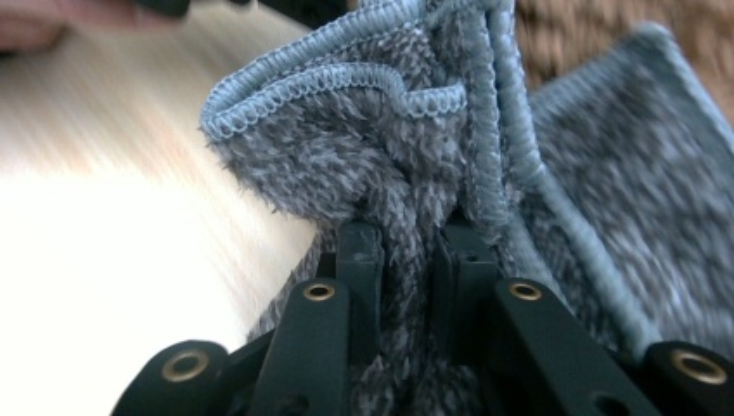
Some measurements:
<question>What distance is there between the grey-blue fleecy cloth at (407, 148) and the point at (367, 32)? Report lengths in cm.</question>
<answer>3.0 cm.</answer>
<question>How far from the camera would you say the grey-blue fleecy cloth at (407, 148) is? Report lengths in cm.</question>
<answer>8.9 cm.</answer>
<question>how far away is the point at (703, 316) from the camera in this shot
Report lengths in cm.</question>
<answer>9.5 cm.</answer>
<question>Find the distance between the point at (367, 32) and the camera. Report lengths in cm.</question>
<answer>9.0 cm.</answer>
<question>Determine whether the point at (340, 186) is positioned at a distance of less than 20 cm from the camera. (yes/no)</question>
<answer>Yes.</answer>
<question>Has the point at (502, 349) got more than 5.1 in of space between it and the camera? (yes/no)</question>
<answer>No.</answer>
